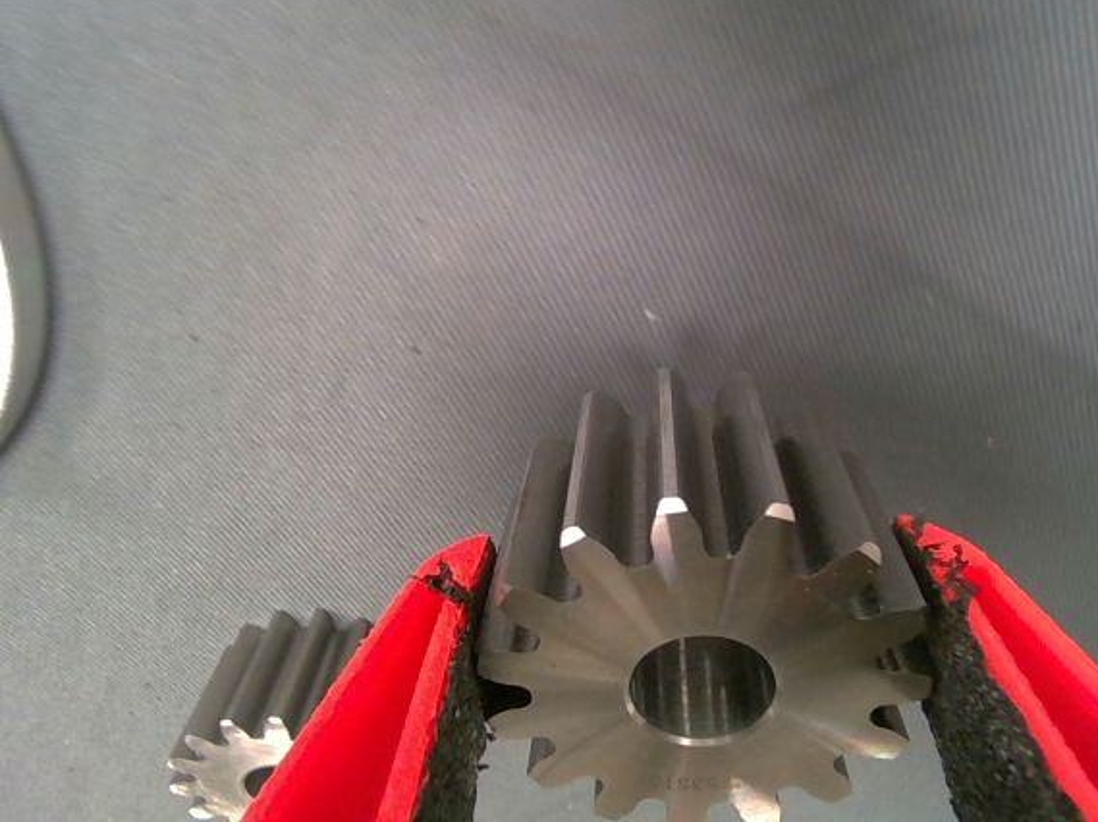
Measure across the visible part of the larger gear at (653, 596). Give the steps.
Physical size ≈ 4.3 cm
Opposite edges: (493, 586), (923, 613)
Size in the image = √((923 − 493)² + (613 − 586)²) = 431 px
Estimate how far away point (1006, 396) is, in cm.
12.3
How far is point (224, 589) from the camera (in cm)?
14.8
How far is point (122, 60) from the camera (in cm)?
9.4
